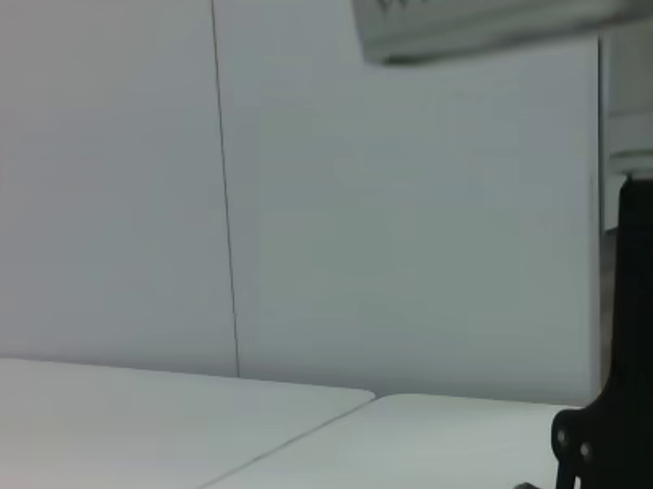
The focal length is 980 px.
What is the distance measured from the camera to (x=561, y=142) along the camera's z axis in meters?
0.895

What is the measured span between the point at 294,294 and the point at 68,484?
0.371 m

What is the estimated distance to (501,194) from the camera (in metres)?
0.926

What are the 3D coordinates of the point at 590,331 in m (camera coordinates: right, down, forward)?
(0.240, 0.080, 0.904)

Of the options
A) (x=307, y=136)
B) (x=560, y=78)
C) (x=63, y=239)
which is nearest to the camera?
(x=560, y=78)

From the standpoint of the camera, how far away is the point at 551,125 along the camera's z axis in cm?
89.8

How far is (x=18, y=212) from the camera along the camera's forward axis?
1202 millimetres

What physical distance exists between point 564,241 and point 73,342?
610 millimetres

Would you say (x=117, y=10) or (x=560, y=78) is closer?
(x=560, y=78)

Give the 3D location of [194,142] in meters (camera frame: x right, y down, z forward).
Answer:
(-0.144, -0.111, 1.076)

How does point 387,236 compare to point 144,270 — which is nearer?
point 387,236

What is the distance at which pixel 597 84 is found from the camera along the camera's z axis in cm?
87.7

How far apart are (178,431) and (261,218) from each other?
27.5 cm

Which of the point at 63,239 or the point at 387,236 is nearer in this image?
the point at 387,236

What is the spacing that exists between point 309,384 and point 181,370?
0.180 meters

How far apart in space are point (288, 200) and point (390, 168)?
121 mm

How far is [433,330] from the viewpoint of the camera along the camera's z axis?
97.3 centimetres

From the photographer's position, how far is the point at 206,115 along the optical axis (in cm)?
106.6

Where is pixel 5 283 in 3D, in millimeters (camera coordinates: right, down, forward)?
(-402, 49, 1226)

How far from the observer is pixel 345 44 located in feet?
3.220

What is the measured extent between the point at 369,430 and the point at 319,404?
0.355ft

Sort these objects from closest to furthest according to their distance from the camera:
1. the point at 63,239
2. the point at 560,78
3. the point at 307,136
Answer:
the point at 560,78 < the point at 307,136 < the point at 63,239

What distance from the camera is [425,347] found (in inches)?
38.57
